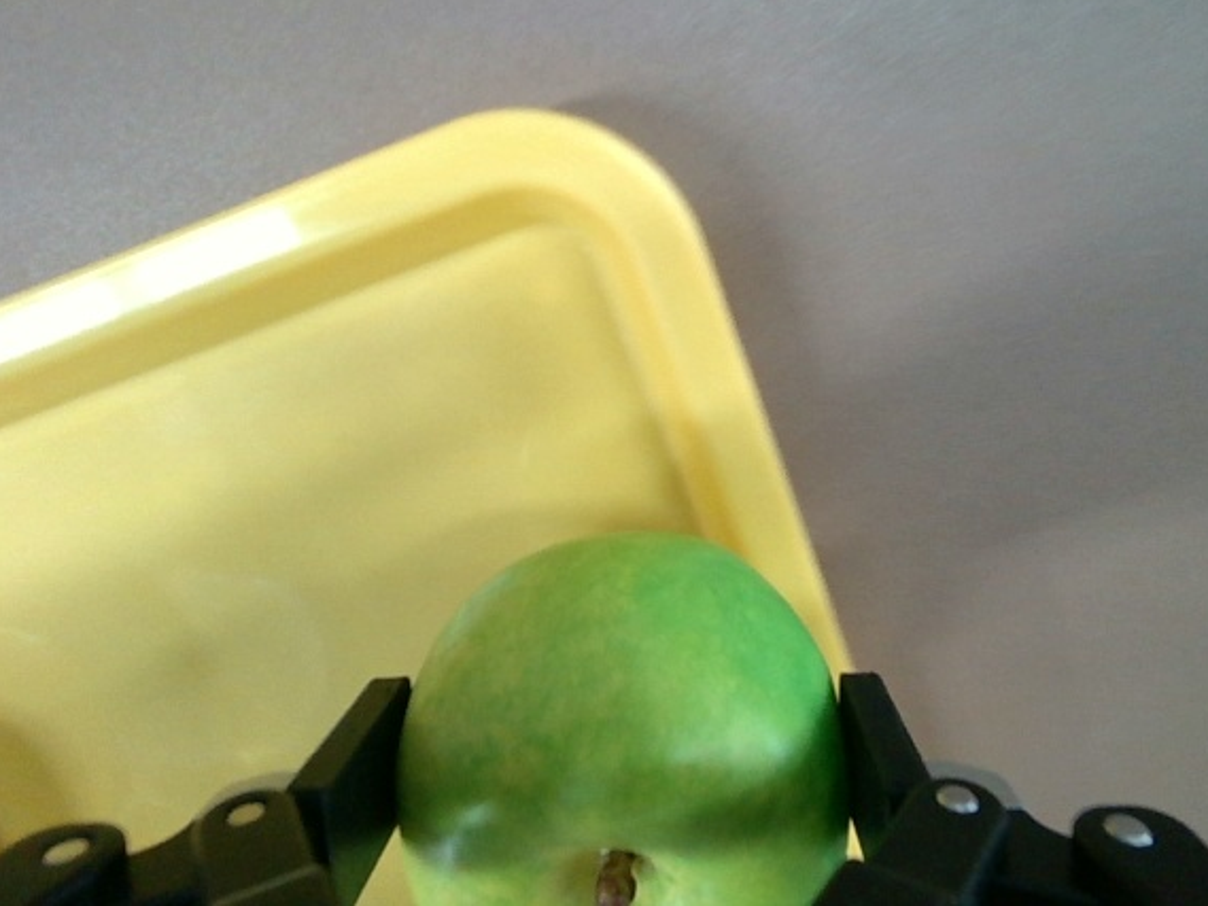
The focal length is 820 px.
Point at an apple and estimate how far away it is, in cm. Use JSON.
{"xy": [620, 737], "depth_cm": 11.9}
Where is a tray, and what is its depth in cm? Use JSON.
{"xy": [451, 355], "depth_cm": 19.2}
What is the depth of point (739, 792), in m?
0.121
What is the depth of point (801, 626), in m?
0.148
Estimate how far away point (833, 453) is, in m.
0.206
